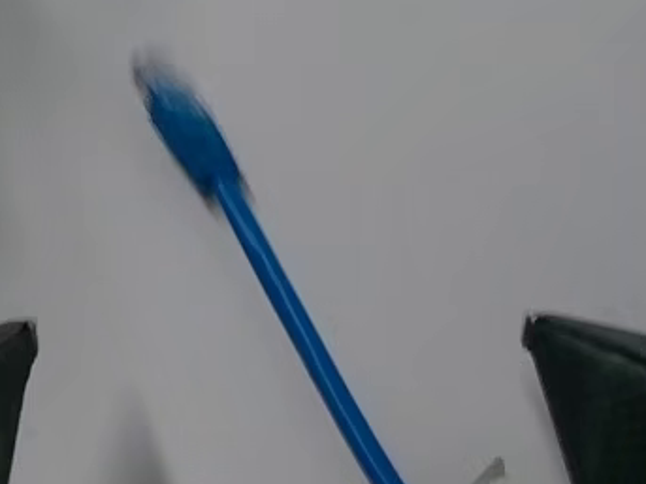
Prompt: Tell me how far into the scene pixel <251, 209> sits, measured from the camera. Reply in plain English.
Response: Depth: 16.4 centimeters.

Prompt: depth of pixel <225, 191>
Reply in plain English.
Response: It's about 16.5 centimeters away.

Prompt: Which has the larger distance to the camera, pixel <217, 185> or pixel <78, 4>? Reply in plain English.
Response: Looks like pixel <78, 4>.

Prompt: distance from camera to pixel <221, 115>? Reply in plain English.
Response: About 18.2 centimeters.

Prompt: Guess how far pixel <2, 462> is from the lens. Reply in plain English.
Response: It's 8.2 centimeters away.

